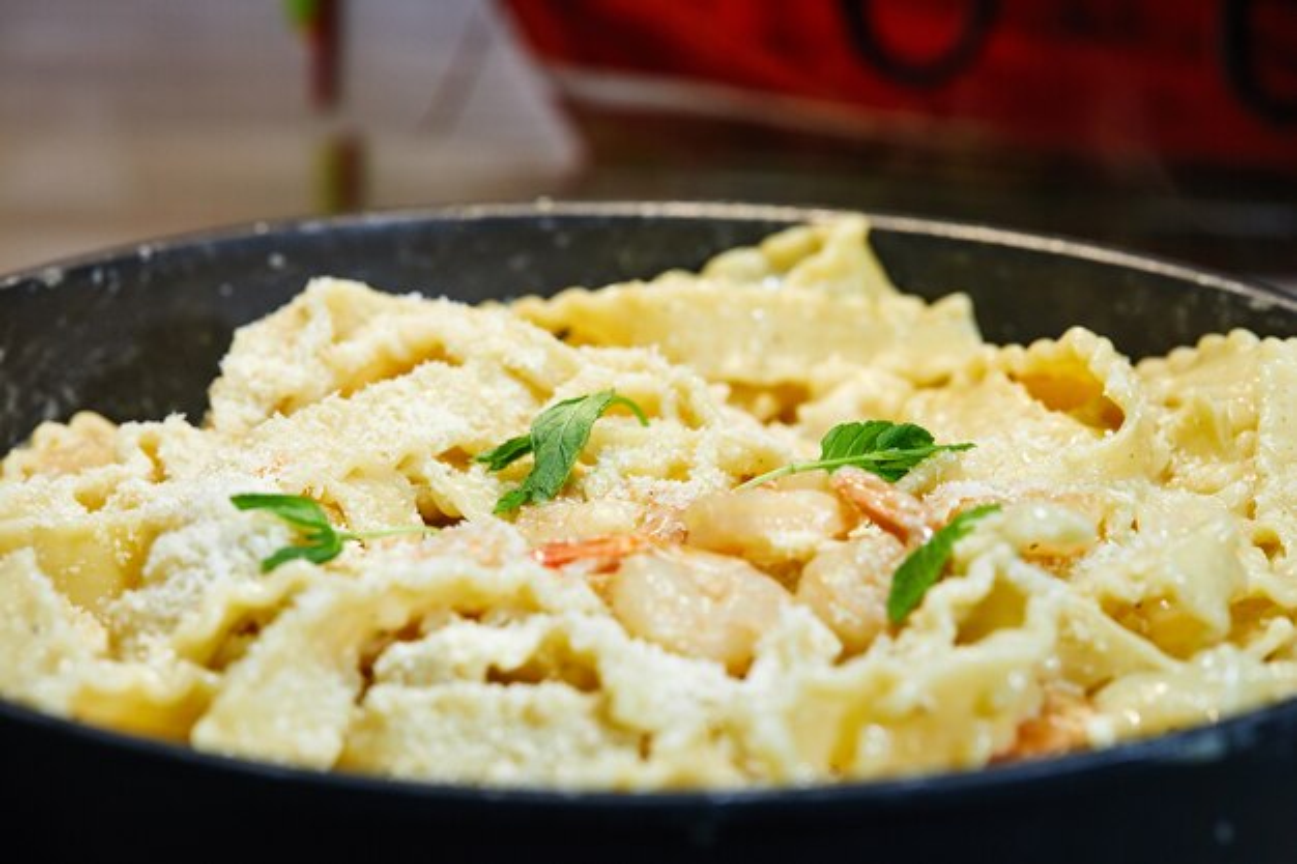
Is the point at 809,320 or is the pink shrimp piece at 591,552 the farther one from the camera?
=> point at 809,320
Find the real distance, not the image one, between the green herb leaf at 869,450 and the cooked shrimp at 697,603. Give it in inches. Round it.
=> 3
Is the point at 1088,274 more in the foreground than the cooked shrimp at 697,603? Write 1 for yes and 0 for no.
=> 0
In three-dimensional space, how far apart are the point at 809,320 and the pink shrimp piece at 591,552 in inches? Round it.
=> 9
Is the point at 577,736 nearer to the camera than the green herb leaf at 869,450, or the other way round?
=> point at 577,736
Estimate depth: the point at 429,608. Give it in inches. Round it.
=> 22
